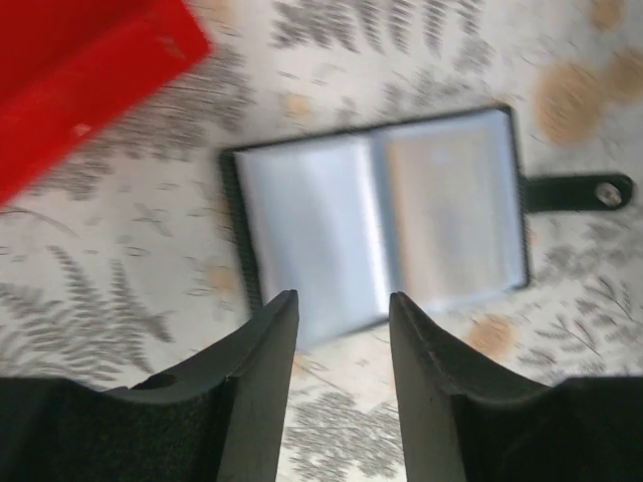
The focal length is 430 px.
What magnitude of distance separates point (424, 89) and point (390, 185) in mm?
53

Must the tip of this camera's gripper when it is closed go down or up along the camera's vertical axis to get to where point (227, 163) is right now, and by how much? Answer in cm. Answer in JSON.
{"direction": "up", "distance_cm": 5.8}

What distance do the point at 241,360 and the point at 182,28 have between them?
13.9 centimetres

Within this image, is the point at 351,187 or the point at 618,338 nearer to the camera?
the point at 351,187

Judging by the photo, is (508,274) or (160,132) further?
(508,274)

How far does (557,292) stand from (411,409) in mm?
193

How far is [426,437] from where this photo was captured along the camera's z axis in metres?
0.08

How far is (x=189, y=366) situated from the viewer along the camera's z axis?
0.281 feet

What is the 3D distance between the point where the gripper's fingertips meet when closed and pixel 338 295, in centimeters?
8.1

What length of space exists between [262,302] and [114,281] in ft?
0.24

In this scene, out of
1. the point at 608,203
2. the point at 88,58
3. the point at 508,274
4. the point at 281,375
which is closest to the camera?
the point at 281,375

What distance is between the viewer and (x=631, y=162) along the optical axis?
24.3cm

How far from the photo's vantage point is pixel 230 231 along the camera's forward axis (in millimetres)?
220

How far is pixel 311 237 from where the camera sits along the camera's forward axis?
22.5 cm

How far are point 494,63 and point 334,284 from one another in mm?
146

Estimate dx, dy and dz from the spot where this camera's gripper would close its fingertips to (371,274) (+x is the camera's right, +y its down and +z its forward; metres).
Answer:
(0.019, -0.002, 0.082)

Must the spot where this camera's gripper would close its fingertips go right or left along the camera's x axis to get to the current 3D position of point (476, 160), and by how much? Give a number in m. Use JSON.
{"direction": "right", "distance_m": 0.077}

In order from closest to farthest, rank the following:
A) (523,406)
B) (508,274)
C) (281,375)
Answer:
(523,406)
(281,375)
(508,274)

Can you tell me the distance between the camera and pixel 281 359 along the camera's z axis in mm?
114

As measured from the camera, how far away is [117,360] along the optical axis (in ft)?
0.73

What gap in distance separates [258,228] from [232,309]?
44 mm

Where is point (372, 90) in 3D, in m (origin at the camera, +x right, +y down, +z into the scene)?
(0.026, -0.077, 0.220)

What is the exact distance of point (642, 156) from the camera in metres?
0.24

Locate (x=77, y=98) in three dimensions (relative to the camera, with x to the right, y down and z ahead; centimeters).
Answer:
(-9.0, -5.3, 16.6)

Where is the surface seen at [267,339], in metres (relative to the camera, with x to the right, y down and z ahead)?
(-0.012, 0.023, 0.099)

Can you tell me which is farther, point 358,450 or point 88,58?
point 358,450

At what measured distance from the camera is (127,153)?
0.21m
